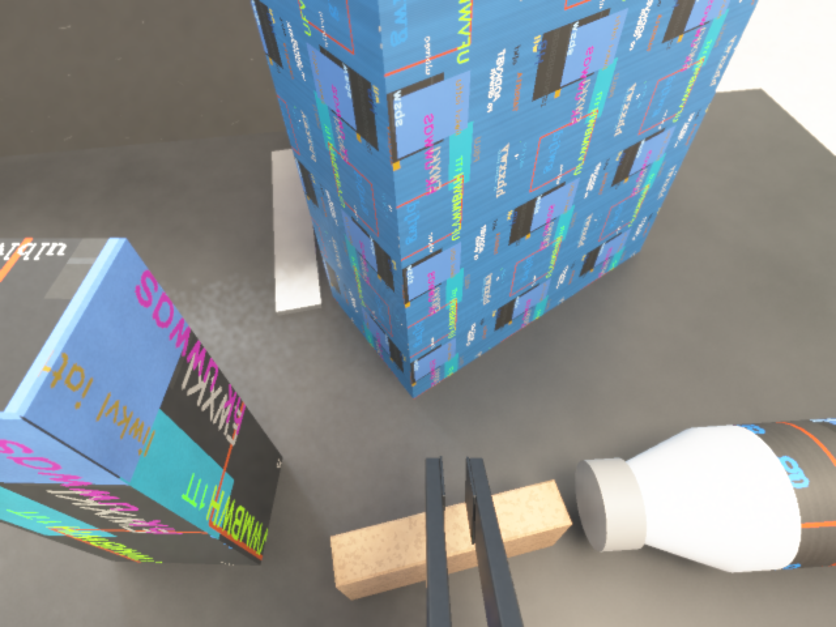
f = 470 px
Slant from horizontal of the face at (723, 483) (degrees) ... 22
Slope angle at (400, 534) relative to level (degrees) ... 0
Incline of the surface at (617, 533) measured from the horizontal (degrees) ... 53
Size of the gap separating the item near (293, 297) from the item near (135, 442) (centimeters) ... 7.8
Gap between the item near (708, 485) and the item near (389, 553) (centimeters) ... 1.1
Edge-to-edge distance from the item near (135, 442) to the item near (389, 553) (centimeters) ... 3.2
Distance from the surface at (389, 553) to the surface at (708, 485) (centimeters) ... 10.4
